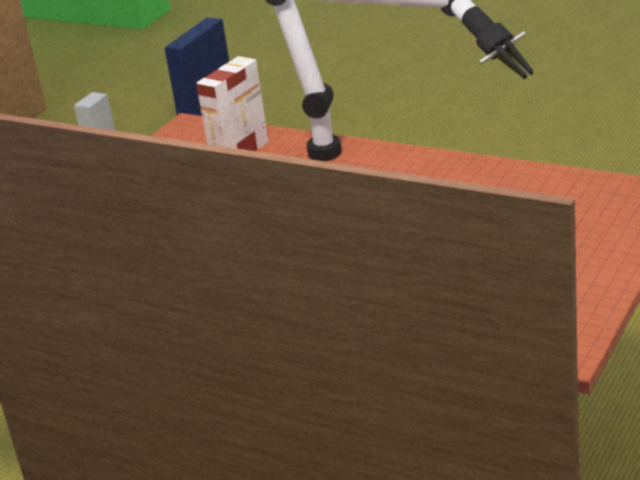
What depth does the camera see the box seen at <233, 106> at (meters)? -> around 3.06 m
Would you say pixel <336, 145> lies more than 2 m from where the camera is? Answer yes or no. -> yes
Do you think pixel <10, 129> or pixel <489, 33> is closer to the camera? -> pixel <10, 129>
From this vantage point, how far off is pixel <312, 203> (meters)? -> around 2.22 m
